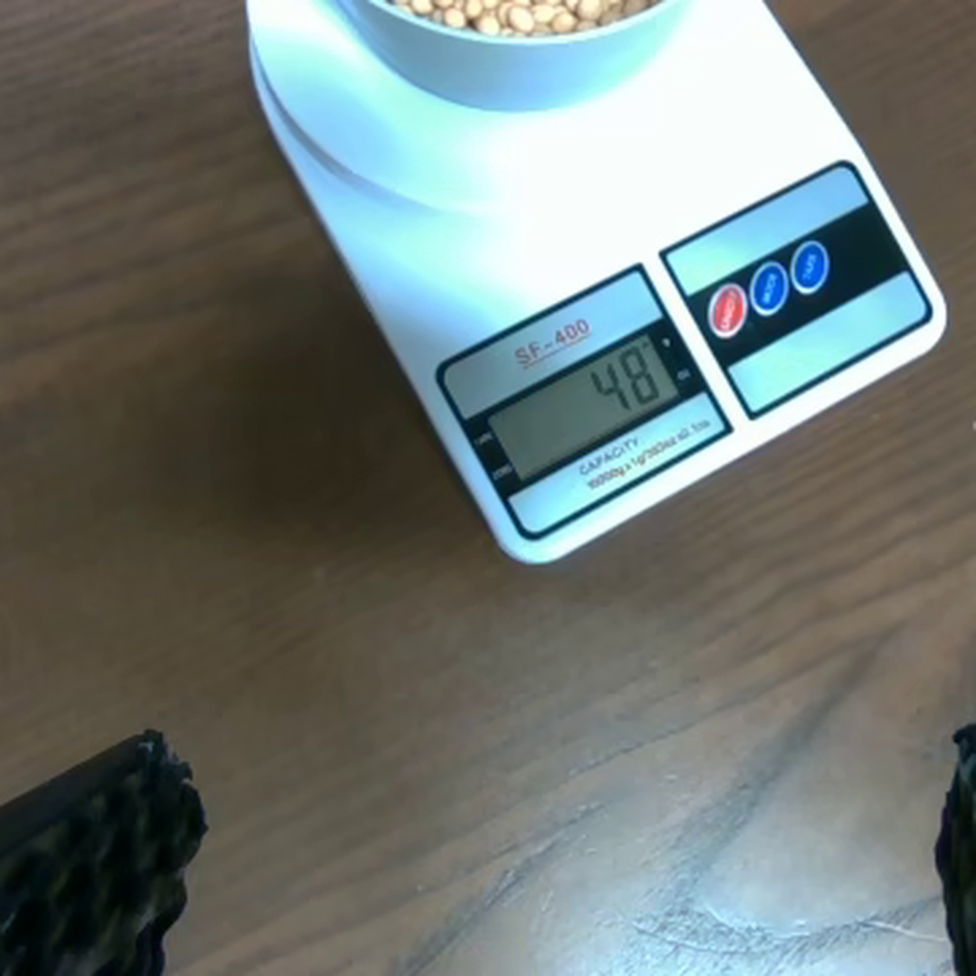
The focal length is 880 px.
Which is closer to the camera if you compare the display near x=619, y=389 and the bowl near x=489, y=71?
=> Pretty sure it's the bowl.
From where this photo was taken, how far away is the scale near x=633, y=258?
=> It's 25.2 centimeters away.
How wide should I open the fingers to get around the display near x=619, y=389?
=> roughly 2.0 centimeters
